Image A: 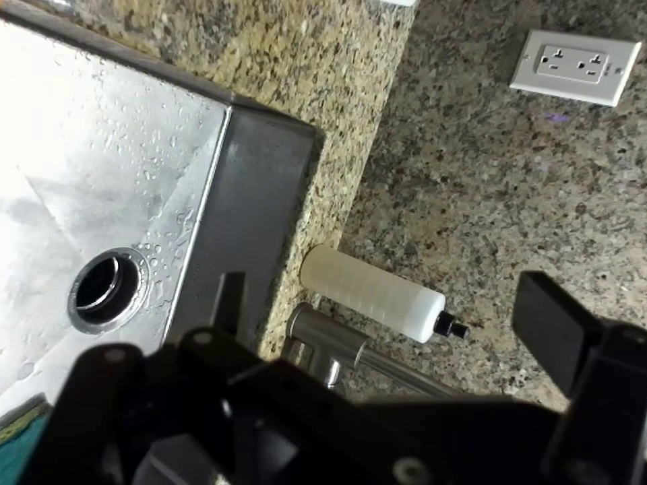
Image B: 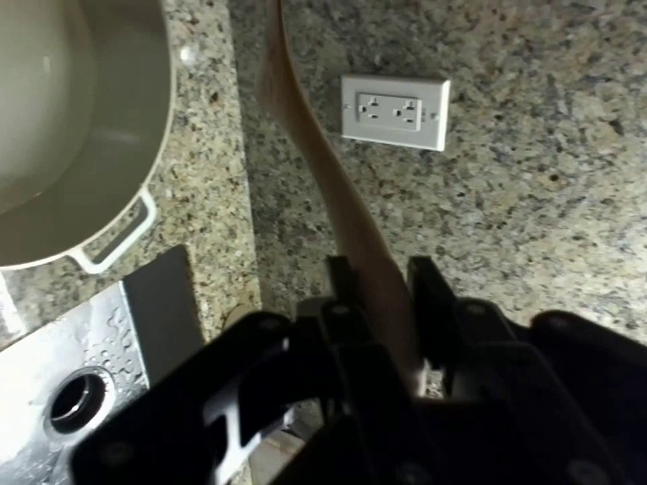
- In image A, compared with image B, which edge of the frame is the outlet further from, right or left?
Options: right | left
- left
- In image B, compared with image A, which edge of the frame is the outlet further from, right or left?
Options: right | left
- right
